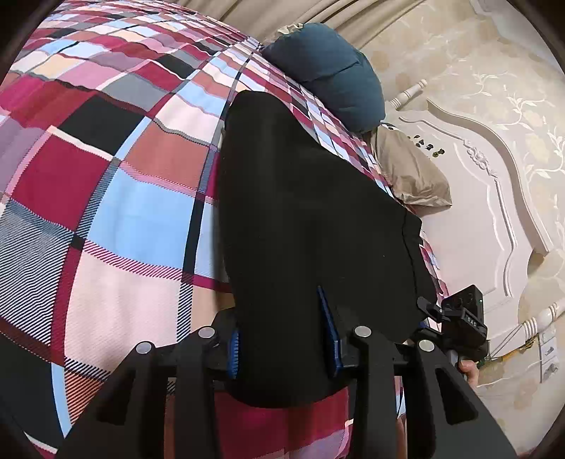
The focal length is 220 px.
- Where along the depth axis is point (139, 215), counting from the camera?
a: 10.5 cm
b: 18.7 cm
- a
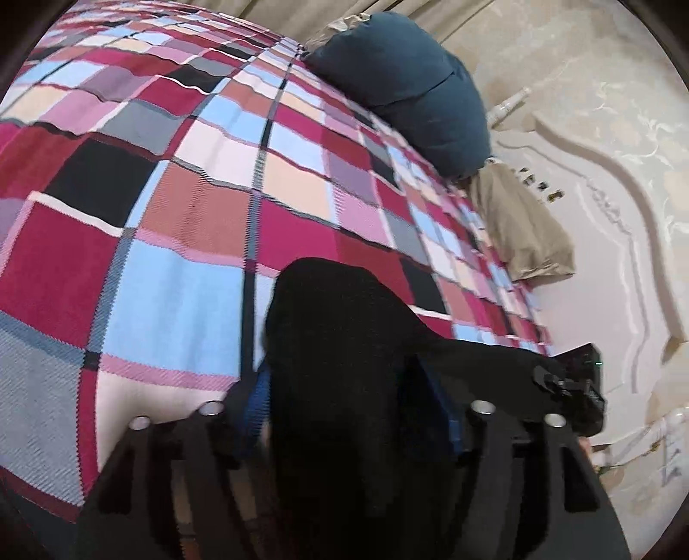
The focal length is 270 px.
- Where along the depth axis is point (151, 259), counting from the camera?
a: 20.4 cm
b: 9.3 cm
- b
